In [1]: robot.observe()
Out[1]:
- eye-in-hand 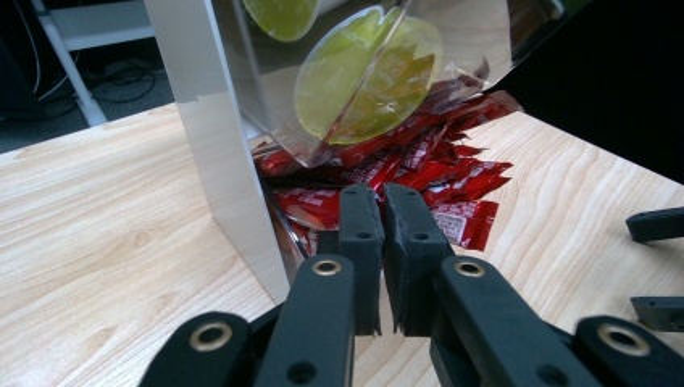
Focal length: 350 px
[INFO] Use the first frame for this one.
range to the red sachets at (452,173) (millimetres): 180
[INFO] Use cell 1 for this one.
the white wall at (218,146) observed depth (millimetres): 175
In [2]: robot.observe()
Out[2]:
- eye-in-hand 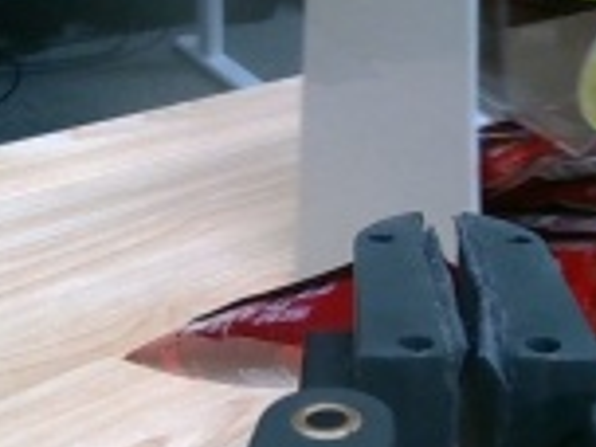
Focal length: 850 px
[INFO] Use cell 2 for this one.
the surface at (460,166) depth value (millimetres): 261
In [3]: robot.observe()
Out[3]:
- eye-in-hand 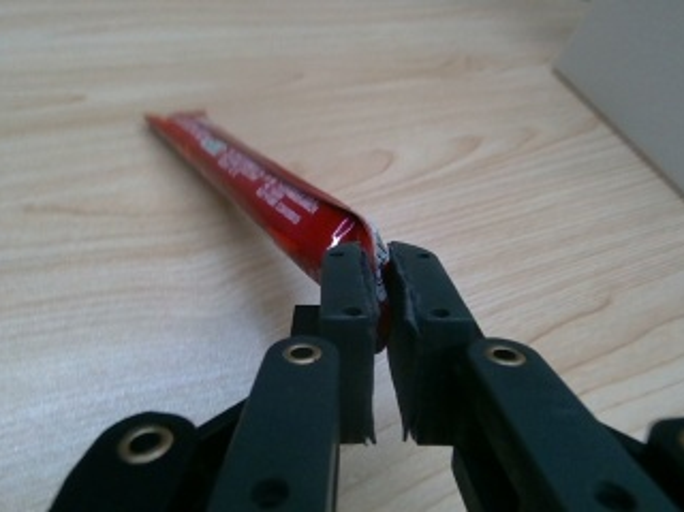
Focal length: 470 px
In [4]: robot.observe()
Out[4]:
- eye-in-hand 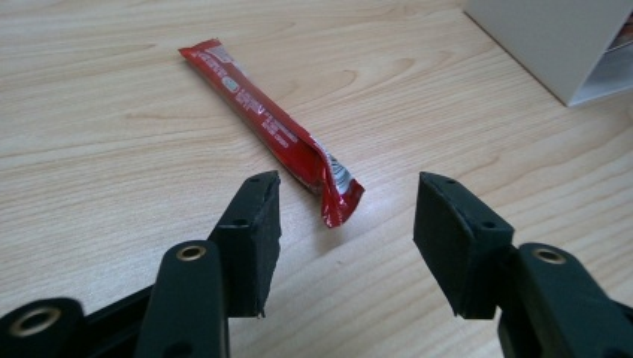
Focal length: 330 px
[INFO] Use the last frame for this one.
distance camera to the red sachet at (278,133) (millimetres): 162
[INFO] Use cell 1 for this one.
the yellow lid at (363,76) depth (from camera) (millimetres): 98
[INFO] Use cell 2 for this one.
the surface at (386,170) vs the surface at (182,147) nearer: surface at (386,170)
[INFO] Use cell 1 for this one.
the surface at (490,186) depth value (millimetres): 178
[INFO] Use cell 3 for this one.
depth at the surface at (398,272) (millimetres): 95
